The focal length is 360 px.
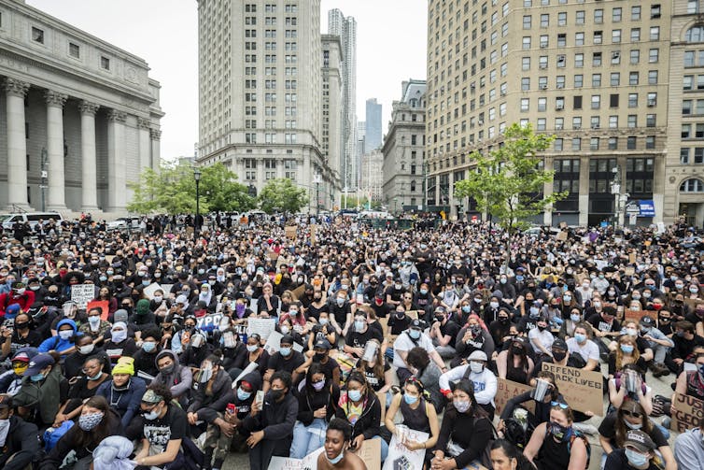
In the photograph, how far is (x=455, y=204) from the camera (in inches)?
3031

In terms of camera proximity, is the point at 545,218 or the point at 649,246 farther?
the point at 545,218

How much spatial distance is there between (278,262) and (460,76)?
219ft

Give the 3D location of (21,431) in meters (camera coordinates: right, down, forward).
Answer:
(-4.40, 2.60, 4.72)

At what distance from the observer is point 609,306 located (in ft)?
33.5

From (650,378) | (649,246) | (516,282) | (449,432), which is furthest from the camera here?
(649,246)

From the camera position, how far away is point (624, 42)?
5534cm

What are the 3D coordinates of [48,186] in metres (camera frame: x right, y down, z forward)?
(-42.62, -6.81, 49.88)

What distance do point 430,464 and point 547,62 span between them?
68.2m

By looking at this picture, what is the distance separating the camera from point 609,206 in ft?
191

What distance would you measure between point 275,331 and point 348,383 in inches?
155

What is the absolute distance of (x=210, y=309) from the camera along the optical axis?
438 inches

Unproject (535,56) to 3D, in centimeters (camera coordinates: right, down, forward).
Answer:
(2961, -2878, 5741)

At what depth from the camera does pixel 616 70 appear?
5616 centimetres

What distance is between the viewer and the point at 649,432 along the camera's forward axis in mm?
4590

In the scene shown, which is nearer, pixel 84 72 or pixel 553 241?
pixel 553 241

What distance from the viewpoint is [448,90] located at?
77750mm

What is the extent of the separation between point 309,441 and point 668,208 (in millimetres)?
72602

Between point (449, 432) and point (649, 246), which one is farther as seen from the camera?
point (649, 246)

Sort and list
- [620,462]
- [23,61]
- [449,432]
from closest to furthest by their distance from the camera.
[620,462] < [449,432] < [23,61]

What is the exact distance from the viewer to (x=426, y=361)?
22.1 feet

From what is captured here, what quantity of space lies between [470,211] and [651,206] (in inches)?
1096

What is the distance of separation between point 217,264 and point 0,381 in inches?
452
